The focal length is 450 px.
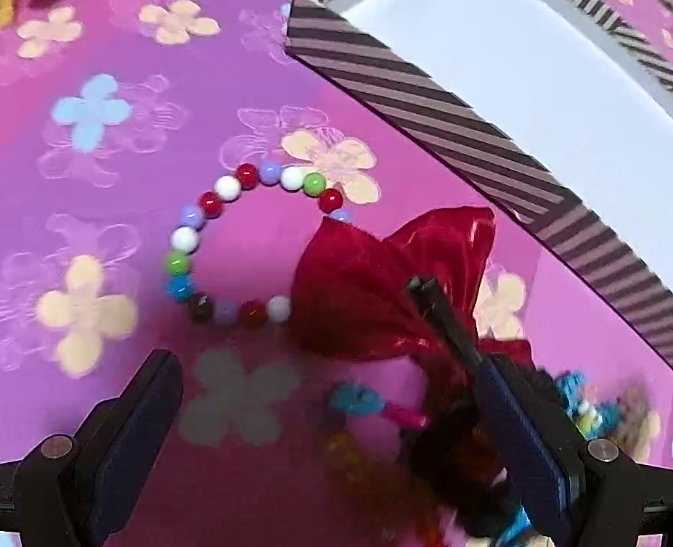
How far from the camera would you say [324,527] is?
0.444 feet

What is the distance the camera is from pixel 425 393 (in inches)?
6.31

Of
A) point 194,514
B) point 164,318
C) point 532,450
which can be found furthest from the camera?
point 164,318

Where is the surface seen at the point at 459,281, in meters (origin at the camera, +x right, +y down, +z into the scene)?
(0.042, 0.003, 0.148)

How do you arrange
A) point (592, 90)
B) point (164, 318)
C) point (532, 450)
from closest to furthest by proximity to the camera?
1. point (532, 450)
2. point (164, 318)
3. point (592, 90)

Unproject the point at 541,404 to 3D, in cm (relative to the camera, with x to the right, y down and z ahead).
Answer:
(4.6, 3.0, 9.0)

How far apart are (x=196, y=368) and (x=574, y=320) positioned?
166mm

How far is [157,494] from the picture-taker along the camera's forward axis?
126 mm

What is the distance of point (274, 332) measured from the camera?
15.5 cm

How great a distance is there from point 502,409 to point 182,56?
198mm

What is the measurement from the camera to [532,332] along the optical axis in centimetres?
18.1

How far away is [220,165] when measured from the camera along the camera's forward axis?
0.566ft

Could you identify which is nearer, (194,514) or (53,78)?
(194,514)

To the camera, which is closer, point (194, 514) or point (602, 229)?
point (194, 514)

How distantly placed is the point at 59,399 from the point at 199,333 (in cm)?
5.6

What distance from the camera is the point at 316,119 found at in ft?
0.629

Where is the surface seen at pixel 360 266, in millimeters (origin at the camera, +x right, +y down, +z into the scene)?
(8, -2, 143)

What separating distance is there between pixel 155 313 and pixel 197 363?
0.075ft

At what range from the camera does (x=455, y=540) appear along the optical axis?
0.143m

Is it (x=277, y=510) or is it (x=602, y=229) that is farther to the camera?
(x=602, y=229)

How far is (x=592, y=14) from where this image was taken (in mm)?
265

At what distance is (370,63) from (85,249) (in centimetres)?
13.8

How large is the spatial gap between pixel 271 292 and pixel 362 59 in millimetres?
106
